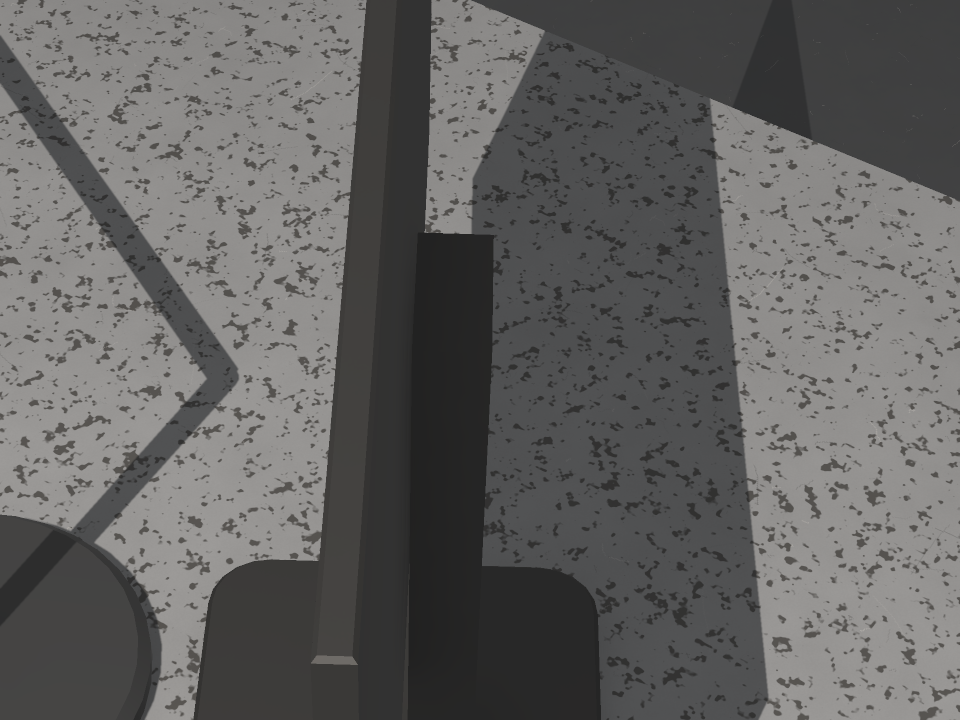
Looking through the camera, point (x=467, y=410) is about 69.4 cm away.
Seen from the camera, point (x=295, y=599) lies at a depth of 94.7 cm.
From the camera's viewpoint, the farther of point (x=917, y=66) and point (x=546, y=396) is point (x=917, y=66).
